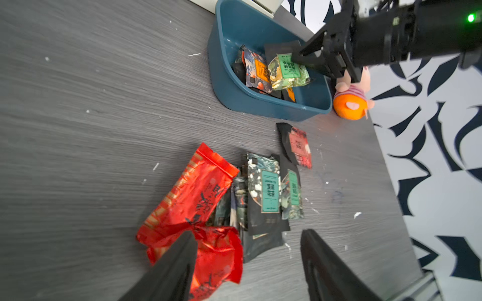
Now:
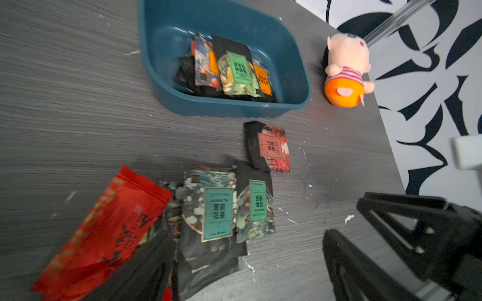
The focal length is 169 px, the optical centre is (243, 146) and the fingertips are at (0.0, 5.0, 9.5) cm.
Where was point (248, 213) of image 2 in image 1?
[289, 196]
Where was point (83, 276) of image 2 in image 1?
[171, 232]
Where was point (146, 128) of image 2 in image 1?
[206, 117]
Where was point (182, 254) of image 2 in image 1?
[249, 220]
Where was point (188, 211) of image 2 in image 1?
[251, 186]
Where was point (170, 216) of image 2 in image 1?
[237, 189]
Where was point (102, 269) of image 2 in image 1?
[185, 228]
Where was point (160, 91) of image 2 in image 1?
[227, 84]
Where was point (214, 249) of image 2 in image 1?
[269, 221]
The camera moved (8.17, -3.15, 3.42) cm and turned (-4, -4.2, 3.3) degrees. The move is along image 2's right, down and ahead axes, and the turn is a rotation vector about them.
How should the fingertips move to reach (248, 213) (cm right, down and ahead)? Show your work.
Match in image 1: (289, 196)
Lens distortion: small
Without the rotation = (289, 196) rotated by (4, 4.2, -3.3) degrees = (304, 181)
Shift in x = 304 - 248 = 56 px
Pixels from centre = 304 - 243 = 61 px
Depth = (focal length * move right - pixels from centre * move ahead) / shift = (169 * 8.17 - 61 * 3.42) / 56 = (1380.73 - 208.62) / 56 = 1172.11 / 56 = 20.9 cm
Right of the camera ~ 0.5 cm
Down from the camera ~ 7.8 cm
Offset = (right, down, depth) - fingertips = (0.5, 7.8, 20.9) - (0.0, 5.0, 9.5) = (0.5, 2.8, 11.4) cm
If I closed now, would that point be between the fingertips? no
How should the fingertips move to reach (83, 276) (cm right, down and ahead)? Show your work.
Match in image 1: (171, 232)
Lens distortion: small
Without the rotation = (171, 232) rotated by (4, 4.2, -3.3) degrees = (192, 219)
Shift in x = 192 - 83 = 109 px
Pixels from centre = 192 - 243 = -51 px
Depth = (focal length * move right - pixels from centre * move ahead) / shift = (169 * 8.17 - (-51) * 3.42) / 109 = (1380.73 - (-174.42)) / 109 = 1555.15 / 109 = 14.3 cm
Right of the camera ~ -13.7 cm
Down from the camera ~ 10.4 cm
Offset = (right, down, depth) - fingertips = (-13.7, 10.4, 14.3) - (0.0, 5.0, 9.5) = (-13.7, 5.4, 4.8) cm
If I closed now, would that point be between the fingertips? no
